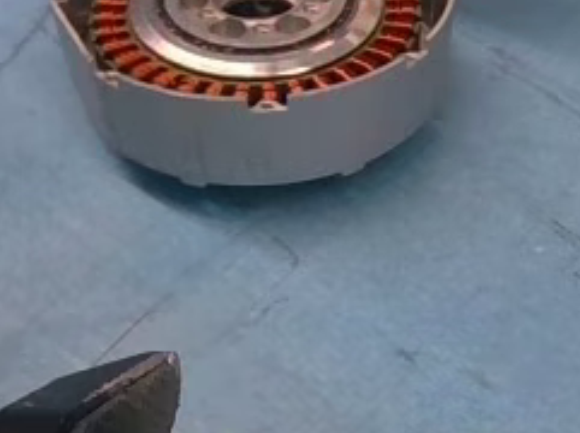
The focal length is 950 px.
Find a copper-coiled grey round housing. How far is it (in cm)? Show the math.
Pixel: (203, 10)
Edges: (61, 33), (448, 33)
Apparent span = 448 - 61 = 387 px
Physical span ≈ 8.7 cm
Distance = focal length × physical span / apparent span = 950 × 8.7 / 387 = 21.4 cm
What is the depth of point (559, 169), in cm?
24.0
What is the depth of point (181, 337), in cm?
20.0
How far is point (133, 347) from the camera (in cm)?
19.8
